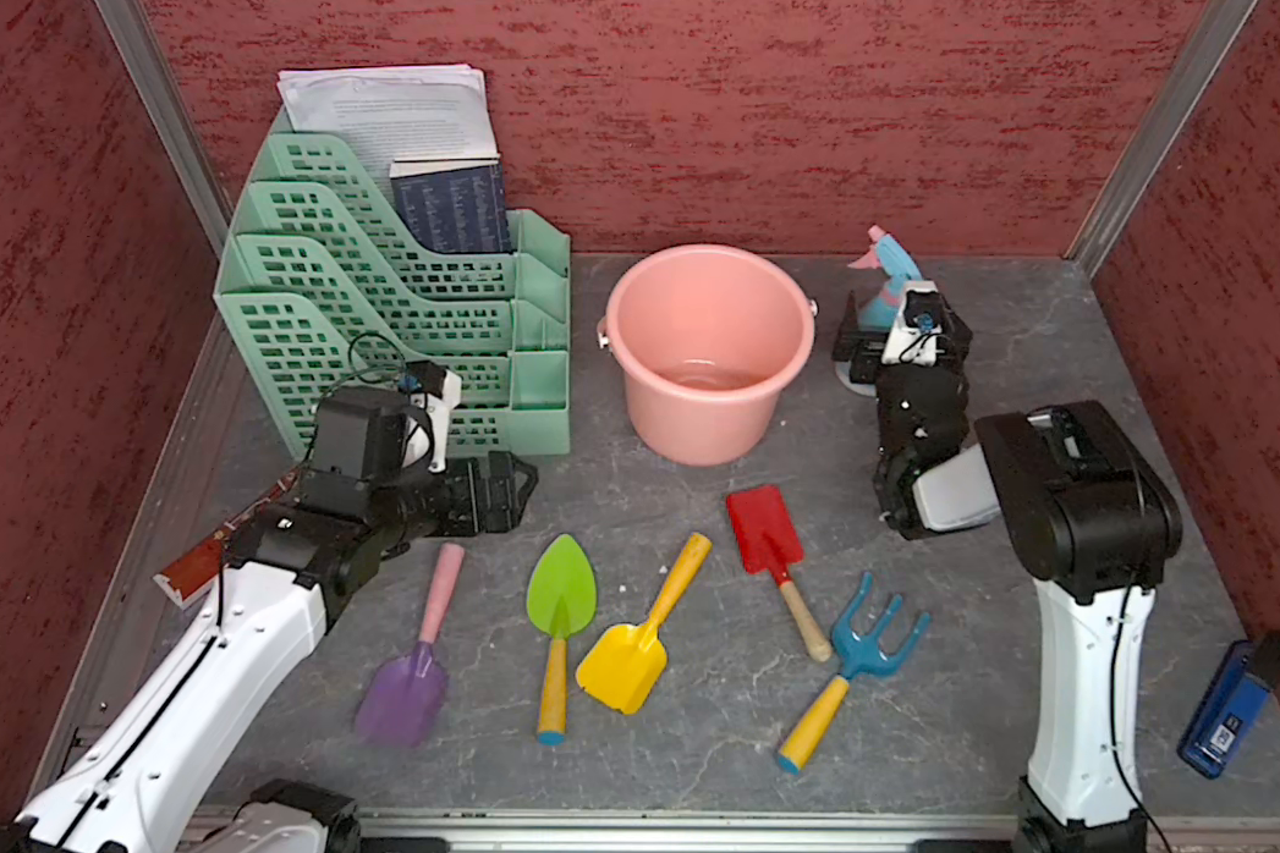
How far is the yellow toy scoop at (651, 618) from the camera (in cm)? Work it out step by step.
Opposite edges: (600, 702), (702, 533)
Physical size: about 19.5 cm
Size in pixels = sqrt((702 - 600)^2 + (702 - 533)^2) = 197 px
Focal length: about 890 px
Distance = focal length * physical size / size in pixels = 890 * 19.5 / 197 = 88.1 cm
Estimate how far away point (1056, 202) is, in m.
1.198
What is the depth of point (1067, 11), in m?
0.982
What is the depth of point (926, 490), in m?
0.811
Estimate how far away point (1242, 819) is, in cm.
81.1
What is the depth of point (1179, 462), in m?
1.059
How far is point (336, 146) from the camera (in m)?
0.980
